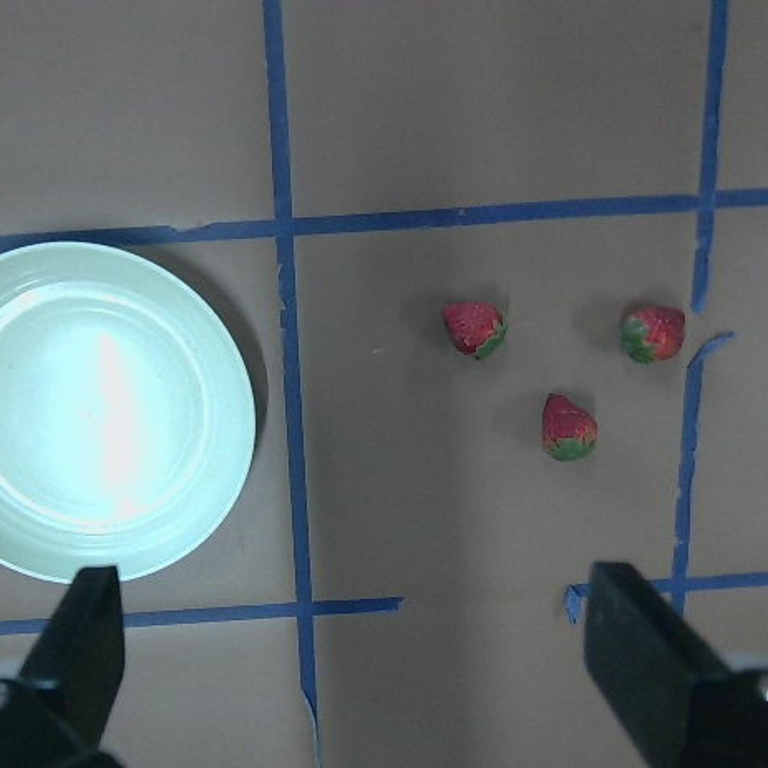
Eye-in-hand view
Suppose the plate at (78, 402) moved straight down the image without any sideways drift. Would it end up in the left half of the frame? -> Yes.
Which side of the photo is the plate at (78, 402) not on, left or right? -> Right.
